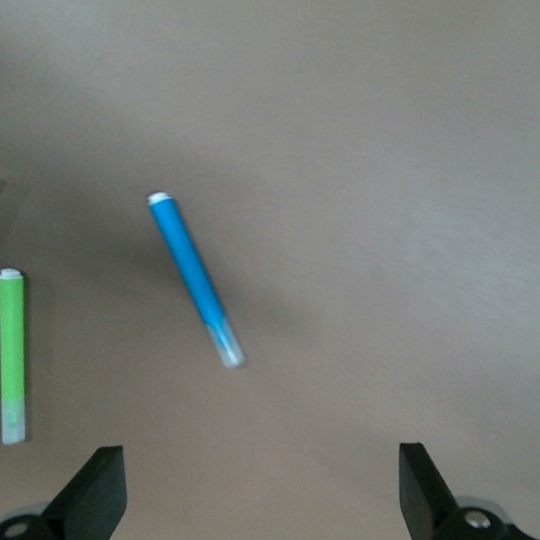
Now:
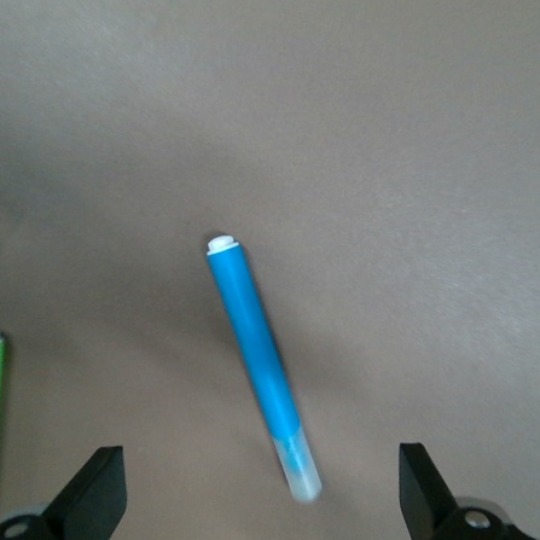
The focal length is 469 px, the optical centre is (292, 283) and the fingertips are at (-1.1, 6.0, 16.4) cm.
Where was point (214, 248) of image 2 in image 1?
[153, 200]
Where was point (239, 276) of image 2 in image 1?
[173, 219]
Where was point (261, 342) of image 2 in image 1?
[192, 263]
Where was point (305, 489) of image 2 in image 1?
[230, 358]
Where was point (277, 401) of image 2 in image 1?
[206, 302]
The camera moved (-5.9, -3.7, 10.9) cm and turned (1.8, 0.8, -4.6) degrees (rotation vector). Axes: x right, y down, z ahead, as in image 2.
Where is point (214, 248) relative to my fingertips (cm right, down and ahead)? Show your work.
Same point in image 1: (153, 200)
Lens distortion: small
Without the rotation = (153, 200) rotated by (-1.8, -0.8, 4.6) degrees = (153, 204)
Shift in x = 153 − 214 = -61 px
Pixels from centre = 153 − 292 = -139 px
Depth = (focal length × move right − pixels from centre × move ahead) / shift = (469 × (-5.9) − (-139) × 10.9) / (-61) = (-2767.1 − (-1515.1)) / (-61) = -1252 / (-61) = 20.5 cm
Right of the camera = (x − centre x) × depth / focal length = (214 − 292) × 20.5 / 469 = -3.4 cm
Down from the camera = (y − centre y) × depth / focal length = (248 − 283) × 20.5 / 469 = -1.5 cm
Offset = (right, down, depth) − fingertips = (-3.4, -1.5, 20.5) − (-1.1, 6.0, 16.4) = (-2.3, -7.5, 4.1) cm
If I closed now, would that point be between the fingertips? no
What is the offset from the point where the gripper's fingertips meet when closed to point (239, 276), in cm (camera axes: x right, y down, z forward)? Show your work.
Same point in image 1: (173, 219)
Lens distortion: small
Without the rotation = (173, 219) rotated by (-1.8, -0.8, 4.6) degrees = (171, 224)
Shift in x = 171 − 239 = -68 px
Pixels from centre = 171 − 292 = -121 px
Depth = (focal length × move right − pixels from centre × move ahead) / shift = (469 × (-5.9) − (-121) × 10.9) / (-68) = (-2767.1 − (-1318.9)) / (-68) = -1448.2 / (-68) = 21.3 cm
Right of the camera = (x − centre x) × depth / focal length = (239 − 292) × 21.3 / 469 = -2.4 cm
Down from the camera = (y − centre y) × depth / focal length = (276 − 283) × 21.3 / 469 = -0.3 cm
Offset = (right, down, depth) − fingertips = (-2.4, -0.3, 21.3) − (-1.1, 6.0, 16.4) = (-1.3, -6.3, 4.9) cm
If I closed now, would that point be between the fingertips? no
